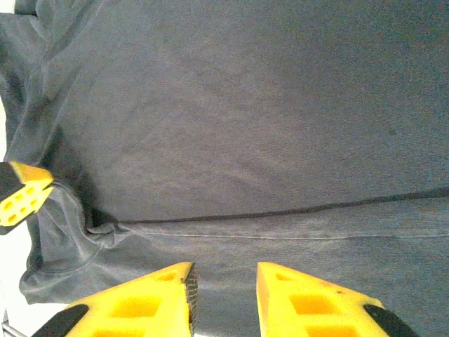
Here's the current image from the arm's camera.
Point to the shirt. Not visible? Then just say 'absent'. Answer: column 245, row 105
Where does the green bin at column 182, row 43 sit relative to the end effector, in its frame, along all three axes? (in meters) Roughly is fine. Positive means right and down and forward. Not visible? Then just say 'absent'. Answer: absent
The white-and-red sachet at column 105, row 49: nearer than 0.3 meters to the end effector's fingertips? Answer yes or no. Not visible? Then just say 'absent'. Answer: absent
